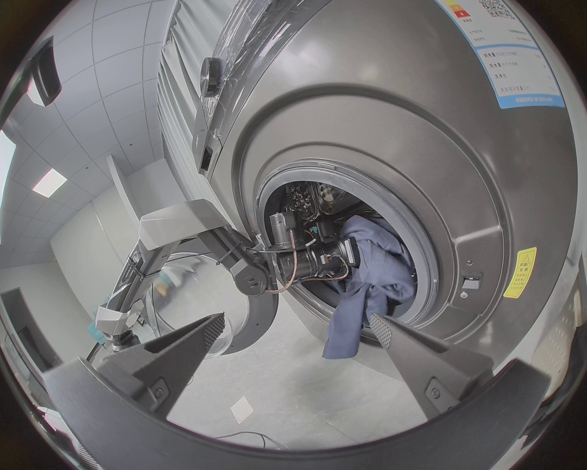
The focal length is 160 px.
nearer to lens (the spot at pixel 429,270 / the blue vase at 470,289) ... not in this picture
the garment at 367,288 distance from viewpoint ... 25.6 cm
